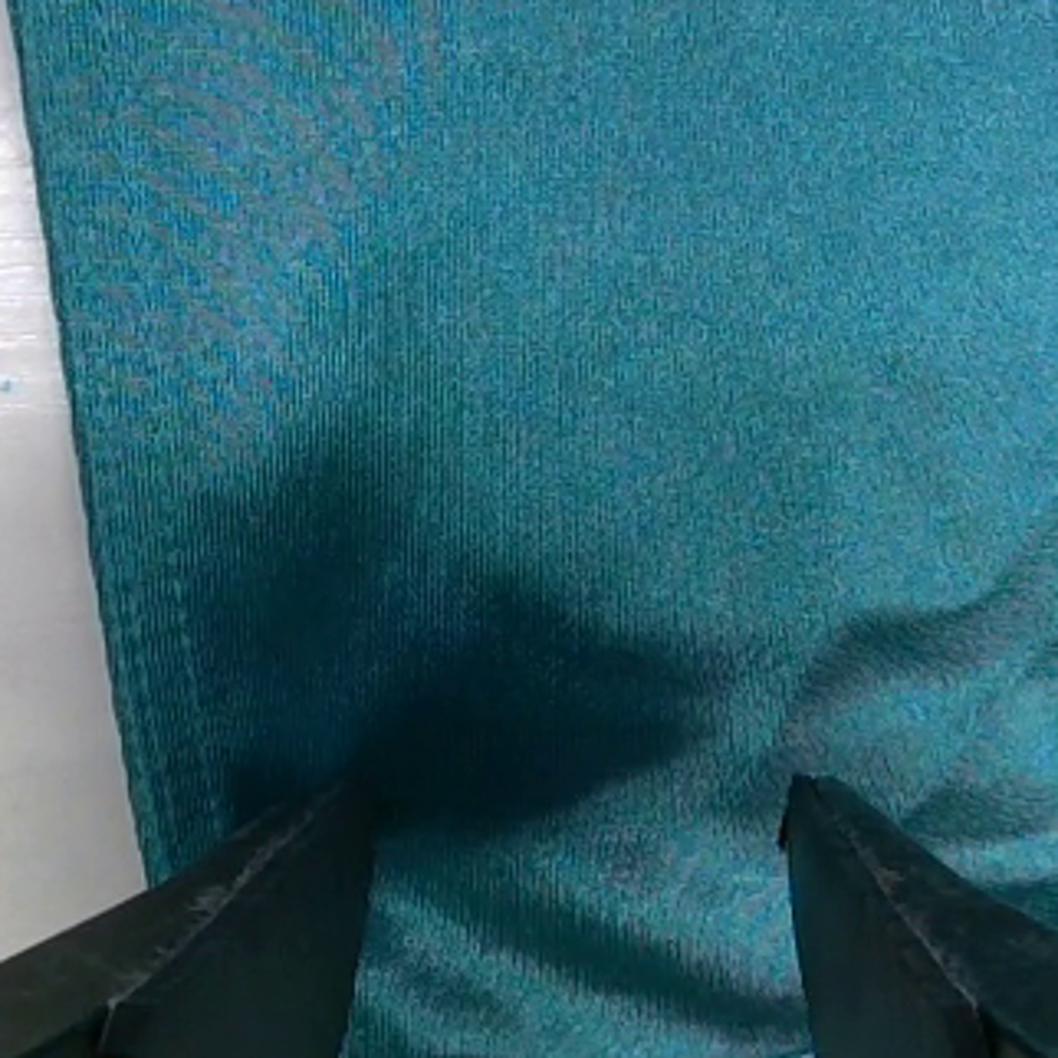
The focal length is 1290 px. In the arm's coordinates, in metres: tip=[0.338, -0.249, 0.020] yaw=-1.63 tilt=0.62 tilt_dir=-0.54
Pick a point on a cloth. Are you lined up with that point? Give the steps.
Cloth: at (1013, 343)
Going straight down, the gripper lands at: (548, 761)
Gap right in the picture ≈ 0.059 m
Gap up in the picture ≈ 0.049 m
Picture right, in the arm's axes = (cos(yaw), sin(yaw)) = (cos(-1.63), sin(-1.63)) = (-0.059, -0.998)
Picture up, in the arm's axes = (-sin(yaw), cos(yaw)) = (0.998, -0.059)
Move = gap right · picture right + gap up · picture up = 0.059 · (-0.059, -0.998) + 0.049 · (0.998, -0.059) = (0.045, -0.062) m
Target = tip + move = (0.338, -0.249) + (0.045, -0.062) = (0.383, -0.311) m
Length of the move = √(0.045² + (-0.062)²) = 0.077 m
Lined up (within 0.02 m)? 0.077 ≥ 0.02, so no
